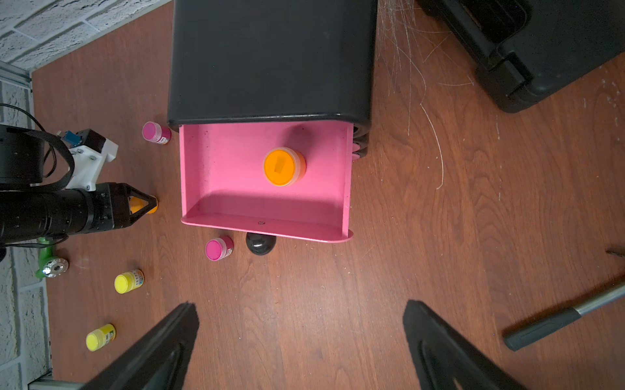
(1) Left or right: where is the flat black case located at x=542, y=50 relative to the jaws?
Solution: right
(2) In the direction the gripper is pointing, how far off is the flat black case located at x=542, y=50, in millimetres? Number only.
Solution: 198
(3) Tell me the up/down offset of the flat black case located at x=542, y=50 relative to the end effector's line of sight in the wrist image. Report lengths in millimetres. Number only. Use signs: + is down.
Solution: -108
